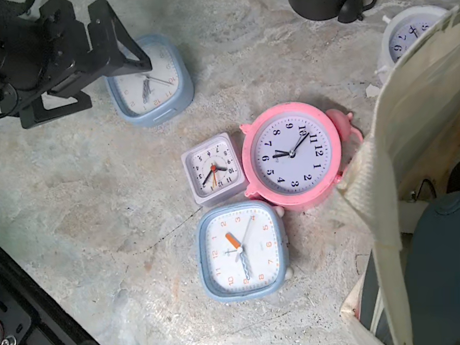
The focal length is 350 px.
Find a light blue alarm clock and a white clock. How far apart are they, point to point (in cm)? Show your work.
Light blue alarm clock: at (153, 96), depth: about 42.8 cm
White clock: at (213, 167), depth: about 39.6 cm
Difference in the image plane: about 11.2 cm
Depth difference = 42.8 - 39.6 = 3.2 cm
Straight-line distance = sqrt(difference in the image plane^2 + depth difference^2) = sqrt(11.2^2 + 3.2^2) = 11.6 cm
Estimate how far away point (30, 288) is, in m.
0.431
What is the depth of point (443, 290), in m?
0.206
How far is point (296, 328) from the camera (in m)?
0.365
